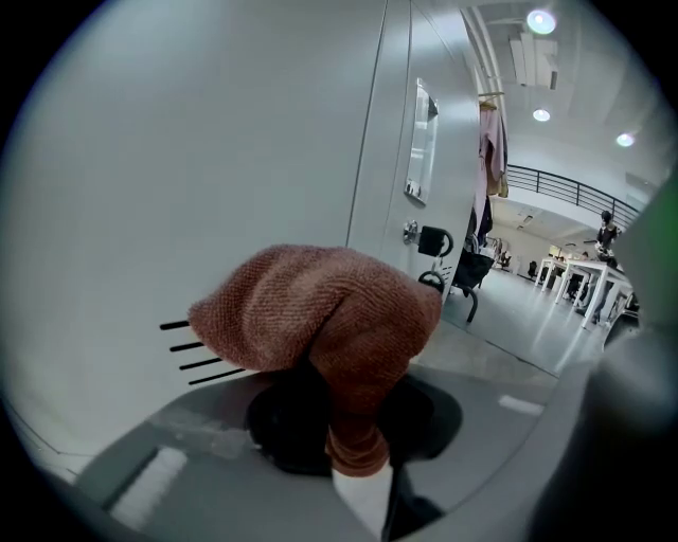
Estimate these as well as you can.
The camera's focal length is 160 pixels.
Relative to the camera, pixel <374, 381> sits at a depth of 63 mm.
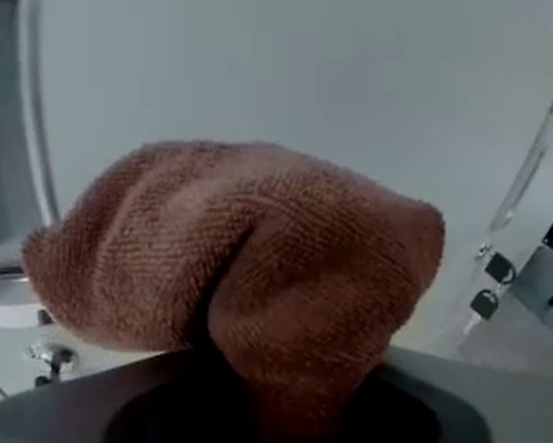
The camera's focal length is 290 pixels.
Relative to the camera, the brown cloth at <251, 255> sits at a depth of 69 mm.
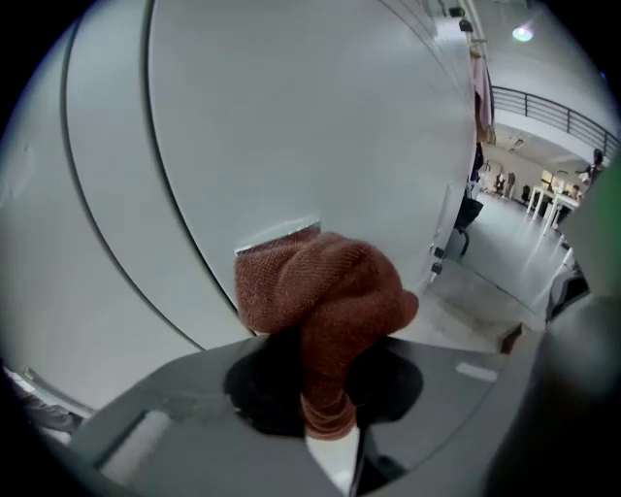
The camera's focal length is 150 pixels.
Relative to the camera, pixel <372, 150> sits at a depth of 70 mm.
